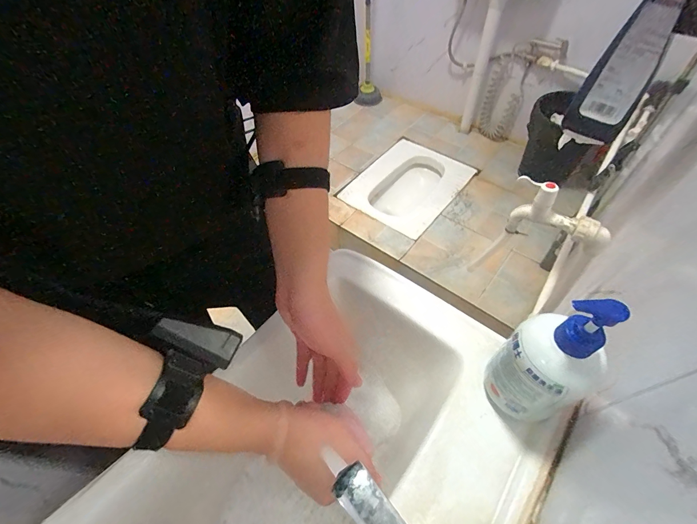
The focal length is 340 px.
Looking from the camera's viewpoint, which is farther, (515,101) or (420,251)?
(515,101)

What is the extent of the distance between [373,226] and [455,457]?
1.011 meters

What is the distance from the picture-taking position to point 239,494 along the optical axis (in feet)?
1.341

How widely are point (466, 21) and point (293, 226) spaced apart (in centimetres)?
147.3

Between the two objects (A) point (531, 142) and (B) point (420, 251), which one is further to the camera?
(A) point (531, 142)

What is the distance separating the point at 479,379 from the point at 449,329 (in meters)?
0.070

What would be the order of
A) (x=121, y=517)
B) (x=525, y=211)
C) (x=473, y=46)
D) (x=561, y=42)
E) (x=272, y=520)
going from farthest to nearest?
(x=473, y=46) → (x=561, y=42) → (x=525, y=211) → (x=272, y=520) → (x=121, y=517)

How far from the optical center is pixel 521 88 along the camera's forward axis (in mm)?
1407

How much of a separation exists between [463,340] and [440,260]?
822 mm

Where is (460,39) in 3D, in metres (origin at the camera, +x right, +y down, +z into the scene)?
(0.474, -0.939, 1.414)

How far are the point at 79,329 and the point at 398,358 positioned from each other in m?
0.356

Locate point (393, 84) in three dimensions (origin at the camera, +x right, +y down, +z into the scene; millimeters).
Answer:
(242, -952, 1805)

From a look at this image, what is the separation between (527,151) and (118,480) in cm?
163.3

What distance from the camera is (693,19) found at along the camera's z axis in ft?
1.508

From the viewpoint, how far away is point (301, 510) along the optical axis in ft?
1.317

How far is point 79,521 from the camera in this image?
33.1 centimetres

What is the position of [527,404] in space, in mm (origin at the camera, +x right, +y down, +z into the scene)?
(173, 138, 323)

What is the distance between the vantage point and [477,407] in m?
0.378

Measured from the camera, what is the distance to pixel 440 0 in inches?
54.39

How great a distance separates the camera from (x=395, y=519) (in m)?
0.221

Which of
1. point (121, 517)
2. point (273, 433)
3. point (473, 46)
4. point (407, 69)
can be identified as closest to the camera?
point (273, 433)

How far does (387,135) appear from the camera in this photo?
5.366 feet
